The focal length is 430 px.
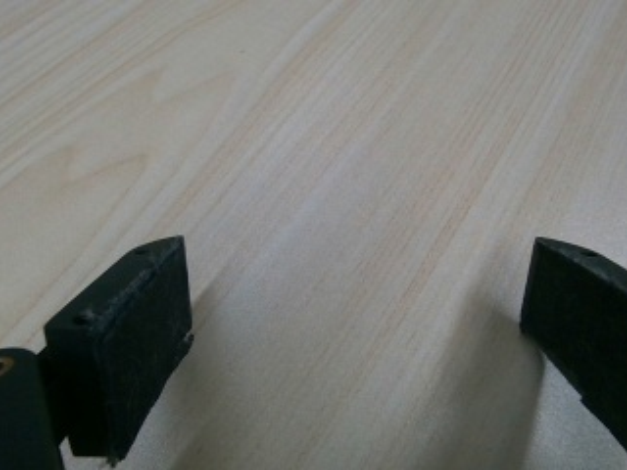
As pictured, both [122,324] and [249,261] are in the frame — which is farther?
[249,261]

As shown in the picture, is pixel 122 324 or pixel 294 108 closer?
pixel 122 324

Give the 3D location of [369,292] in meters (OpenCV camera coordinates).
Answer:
(0.014, 0.015, 0.110)

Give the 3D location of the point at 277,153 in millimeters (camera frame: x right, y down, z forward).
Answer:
(-11, -25, 130)

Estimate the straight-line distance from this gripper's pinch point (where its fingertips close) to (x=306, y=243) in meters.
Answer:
0.01

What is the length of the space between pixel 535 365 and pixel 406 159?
0.07 meters

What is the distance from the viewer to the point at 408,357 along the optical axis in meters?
0.10

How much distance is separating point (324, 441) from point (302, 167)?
0.244 ft

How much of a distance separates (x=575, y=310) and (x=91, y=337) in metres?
0.08

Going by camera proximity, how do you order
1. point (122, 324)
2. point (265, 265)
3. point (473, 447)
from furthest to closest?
point (265, 265) → point (473, 447) → point (122, 324)

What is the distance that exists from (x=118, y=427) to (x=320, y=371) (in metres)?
0.05

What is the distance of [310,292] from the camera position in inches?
4.32

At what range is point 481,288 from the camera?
110 millimetres

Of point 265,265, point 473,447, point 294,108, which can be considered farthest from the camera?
point 294,108

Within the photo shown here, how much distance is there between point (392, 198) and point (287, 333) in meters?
0.05

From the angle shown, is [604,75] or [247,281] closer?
[247,281]

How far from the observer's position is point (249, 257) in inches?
4.50

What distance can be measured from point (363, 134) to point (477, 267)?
0.05 meters

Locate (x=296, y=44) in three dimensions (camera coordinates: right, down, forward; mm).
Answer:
(-6, -68, 152)

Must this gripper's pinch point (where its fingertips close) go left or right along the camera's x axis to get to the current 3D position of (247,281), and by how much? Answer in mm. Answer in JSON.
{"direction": "left", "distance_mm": 28}

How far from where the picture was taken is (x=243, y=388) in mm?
99

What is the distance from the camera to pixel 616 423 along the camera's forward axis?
2.71 inches

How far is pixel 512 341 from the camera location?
0.10m

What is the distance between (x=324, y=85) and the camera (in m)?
0.14

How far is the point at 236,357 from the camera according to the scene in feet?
0.34

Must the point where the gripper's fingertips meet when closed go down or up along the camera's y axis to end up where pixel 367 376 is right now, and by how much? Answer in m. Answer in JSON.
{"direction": "down", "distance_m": 0.026}

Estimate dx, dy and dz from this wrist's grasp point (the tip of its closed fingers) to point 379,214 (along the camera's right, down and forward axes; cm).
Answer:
(0.7, -1.3, 0.7)
